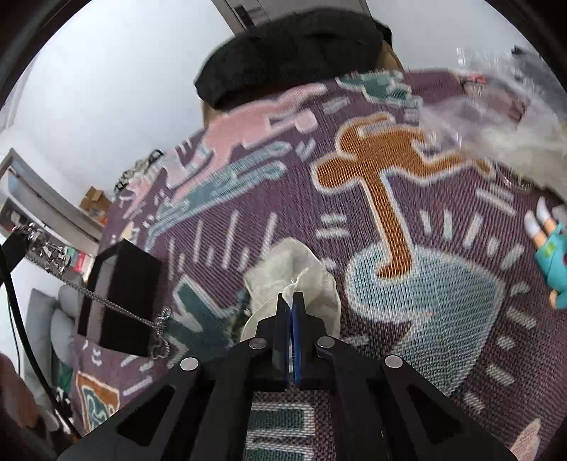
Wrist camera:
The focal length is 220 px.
Input: How much depth separates pixel x=410, y=128 from pixel x=161, y=270? Answer in metres. Leave out the unit.
Output: 0.046
Input: Would pixel x=278, y=281 be farther from the viewpoint than pixel x=267, y=223?
Output: No
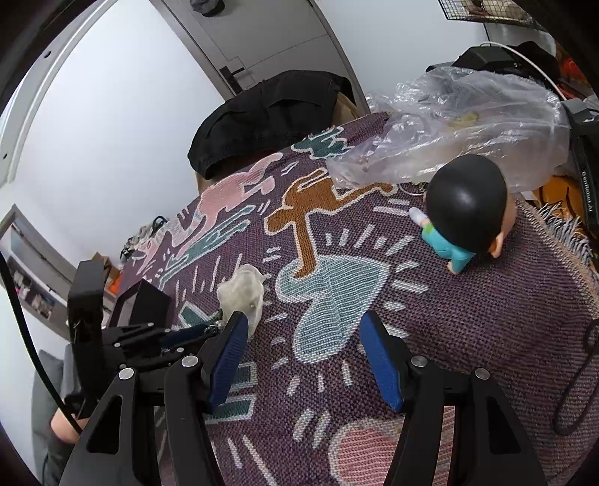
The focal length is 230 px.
Input: How much depth separates pixel x=392, y=137 from pixel x=307, y=275? Answer in metres. Leave out the unit.
Output: 0.052
Input: Would pixel x=268, y=334 be farther from the viewpoint than pixel x=185, y=83?
Output: No
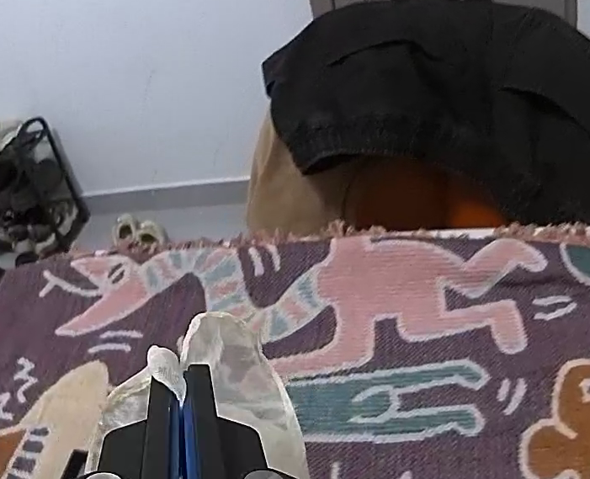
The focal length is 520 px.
Input: How much depth separates pixel x=212, y=305 from pixel x=535, y=61? Answer in metres. Leave out the unit.
Output: 0.080
Input: Would pixel x=553, y=9 be farther from the viewpoint than pixel x=128, y=451?
Output: Yes
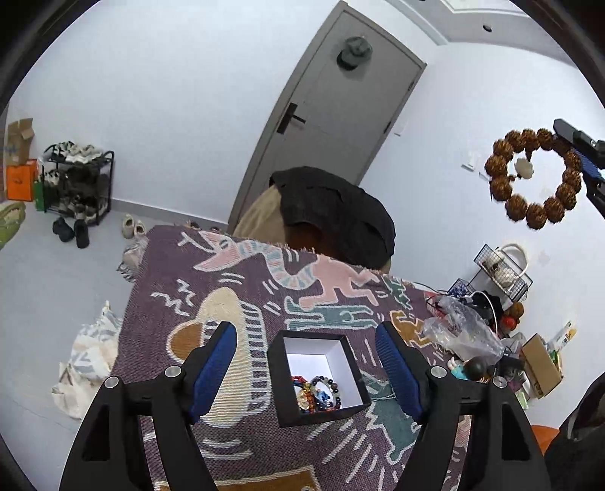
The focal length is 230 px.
Input: Would pixel x=250, y=304 be farther from the viewpoint than pixel x=274, y=148?
Output: No
